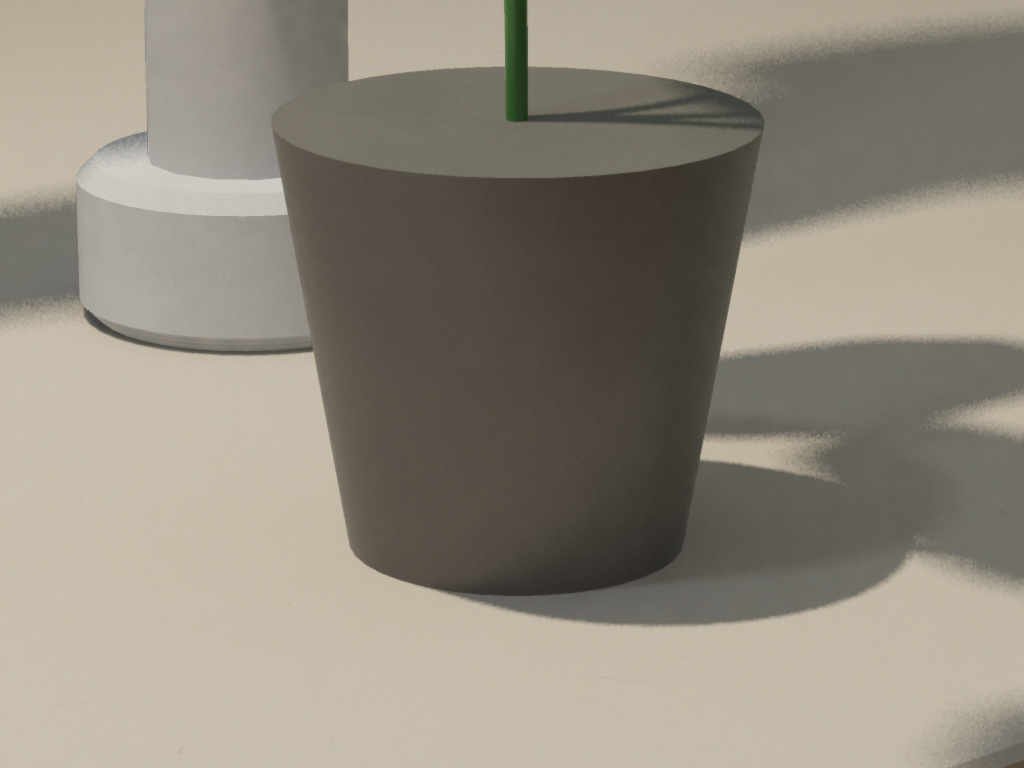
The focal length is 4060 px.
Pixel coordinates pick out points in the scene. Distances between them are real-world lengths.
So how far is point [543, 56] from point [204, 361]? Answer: 31.8 centimeters
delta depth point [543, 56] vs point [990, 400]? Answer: 32.2 centimeters
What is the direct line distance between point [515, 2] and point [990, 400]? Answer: 16.9 centimeters
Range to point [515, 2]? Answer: 72.4 centimeters
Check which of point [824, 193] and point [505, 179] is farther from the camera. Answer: Point [824, 193]
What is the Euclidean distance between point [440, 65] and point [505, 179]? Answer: 46.5 centimeters
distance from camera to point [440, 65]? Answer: 115.1 centimeters
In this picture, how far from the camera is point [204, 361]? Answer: 86.7 centimeters
